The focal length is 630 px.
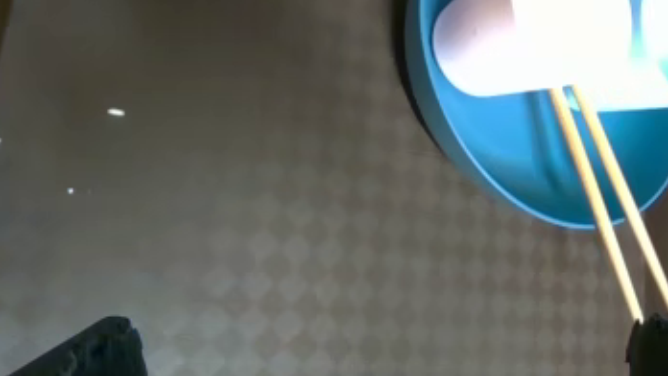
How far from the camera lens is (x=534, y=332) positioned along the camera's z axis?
0.36 m

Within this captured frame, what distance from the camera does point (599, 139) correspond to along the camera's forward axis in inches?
13.12

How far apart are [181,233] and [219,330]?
0.152 feet

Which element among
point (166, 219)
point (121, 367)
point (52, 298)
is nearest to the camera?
point (121, 367)

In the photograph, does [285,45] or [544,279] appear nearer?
[285,45]

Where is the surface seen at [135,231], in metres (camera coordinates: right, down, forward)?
(-0.084, 0.018, 0.275)

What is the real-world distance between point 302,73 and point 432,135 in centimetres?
7.4

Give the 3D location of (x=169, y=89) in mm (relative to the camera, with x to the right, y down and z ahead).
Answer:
(-73, -45, 284)

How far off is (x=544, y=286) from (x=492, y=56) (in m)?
0.15

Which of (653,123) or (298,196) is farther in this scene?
(653,123)

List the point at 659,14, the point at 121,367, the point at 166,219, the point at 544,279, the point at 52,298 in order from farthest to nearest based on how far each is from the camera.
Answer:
the point at 544,279
the point at 659,14
the point at 166,219
the point at 52,298
the point at 121,367

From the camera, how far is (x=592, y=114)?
0.33m

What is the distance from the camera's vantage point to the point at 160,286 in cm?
27.7

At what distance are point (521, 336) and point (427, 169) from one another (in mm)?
110

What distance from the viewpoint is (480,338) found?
0.34 meters

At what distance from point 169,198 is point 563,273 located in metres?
0.23

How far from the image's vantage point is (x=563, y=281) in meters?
0.37

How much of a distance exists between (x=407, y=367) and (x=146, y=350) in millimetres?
128

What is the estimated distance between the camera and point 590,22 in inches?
11.01

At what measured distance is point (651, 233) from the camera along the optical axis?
399 millimetres

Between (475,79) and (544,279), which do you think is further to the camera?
(544,279)

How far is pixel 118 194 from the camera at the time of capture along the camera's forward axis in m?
0.27

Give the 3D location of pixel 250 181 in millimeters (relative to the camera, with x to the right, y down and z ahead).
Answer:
(-38, -4, 297)
